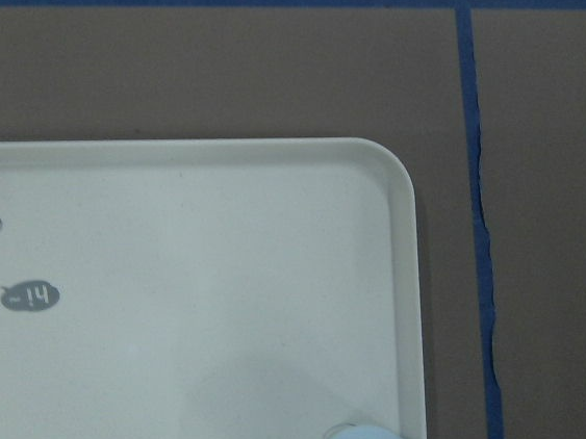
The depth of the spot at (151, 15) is 269mm.
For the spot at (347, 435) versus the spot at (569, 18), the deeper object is the spot at (569, 18).
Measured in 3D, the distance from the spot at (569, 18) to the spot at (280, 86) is 190mm.
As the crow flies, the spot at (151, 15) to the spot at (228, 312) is 172mm.
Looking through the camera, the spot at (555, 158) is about 297mm away.
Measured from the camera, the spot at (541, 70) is 300mm away.
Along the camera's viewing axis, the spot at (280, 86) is 276mm out.
